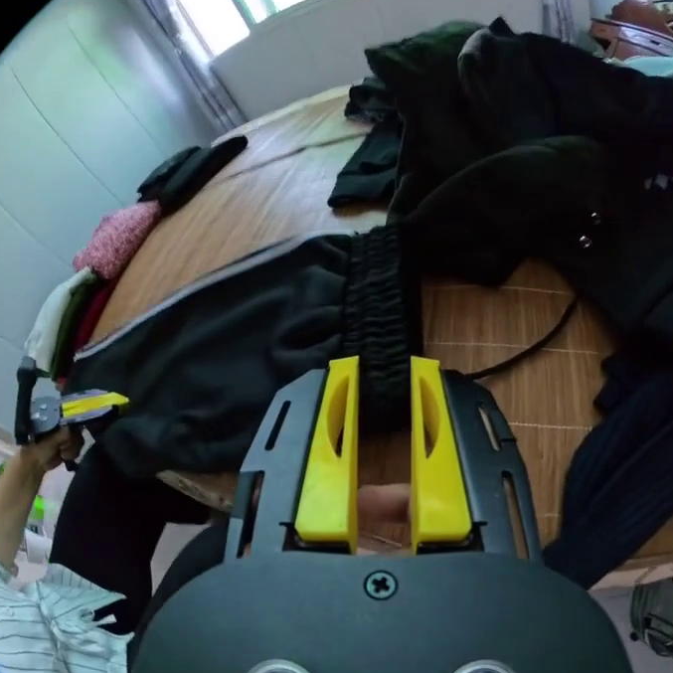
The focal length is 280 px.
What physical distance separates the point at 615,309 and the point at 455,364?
180 mm

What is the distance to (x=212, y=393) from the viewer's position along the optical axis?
1.150 ft

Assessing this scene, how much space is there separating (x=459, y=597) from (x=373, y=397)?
190 mm

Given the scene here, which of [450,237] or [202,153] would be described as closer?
[450,237]

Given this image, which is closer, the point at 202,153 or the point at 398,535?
the point at 398,535

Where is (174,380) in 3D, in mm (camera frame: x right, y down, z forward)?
(-266, 62, 414)

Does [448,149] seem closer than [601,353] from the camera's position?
No

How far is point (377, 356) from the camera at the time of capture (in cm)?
23.6

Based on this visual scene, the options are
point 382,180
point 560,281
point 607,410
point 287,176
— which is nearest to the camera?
point 607,410

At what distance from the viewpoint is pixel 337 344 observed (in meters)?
0.263

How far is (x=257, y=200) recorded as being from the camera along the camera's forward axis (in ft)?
2.284

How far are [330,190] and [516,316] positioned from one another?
18.54 inches

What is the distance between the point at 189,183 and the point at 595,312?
4.570 ft

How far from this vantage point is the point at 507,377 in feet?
0.762

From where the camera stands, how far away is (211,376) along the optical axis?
0.371m

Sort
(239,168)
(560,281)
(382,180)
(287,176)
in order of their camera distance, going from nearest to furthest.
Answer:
(560,281)
(382,180)
(287,176)
(239,168)

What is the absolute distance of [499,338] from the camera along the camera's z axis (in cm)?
25.6

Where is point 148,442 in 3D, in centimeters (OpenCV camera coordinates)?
(-29.4, 14.8, 35.7)

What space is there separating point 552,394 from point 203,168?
141.9 cm

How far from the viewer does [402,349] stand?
229 millimetres

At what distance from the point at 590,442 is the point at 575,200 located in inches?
9.83

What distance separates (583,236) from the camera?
221mm

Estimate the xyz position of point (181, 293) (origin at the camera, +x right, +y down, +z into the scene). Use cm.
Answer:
(-29.8, -8.7, 49.6)
